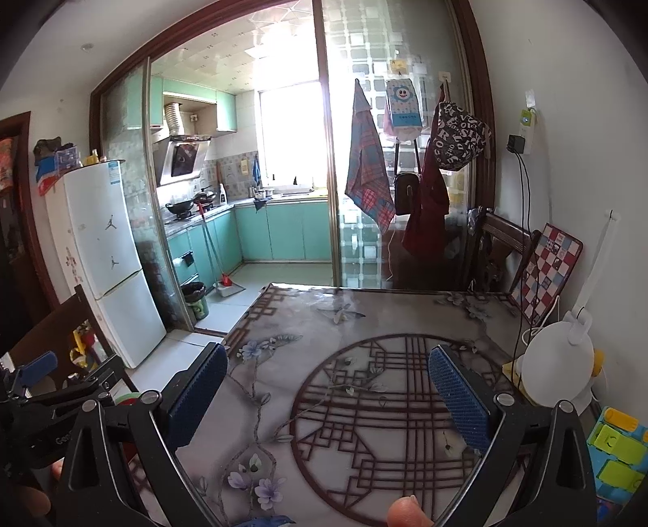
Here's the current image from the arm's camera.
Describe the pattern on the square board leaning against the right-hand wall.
Red and white checkered

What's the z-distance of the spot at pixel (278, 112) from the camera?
2.708 metres

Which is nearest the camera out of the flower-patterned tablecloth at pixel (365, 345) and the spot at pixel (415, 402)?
the spot at pixel (415, 402)

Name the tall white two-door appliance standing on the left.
A refrigerator

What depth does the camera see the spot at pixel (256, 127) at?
2.804 metres

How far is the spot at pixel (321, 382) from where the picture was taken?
0.445 metres

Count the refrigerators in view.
There is one refrigerator.

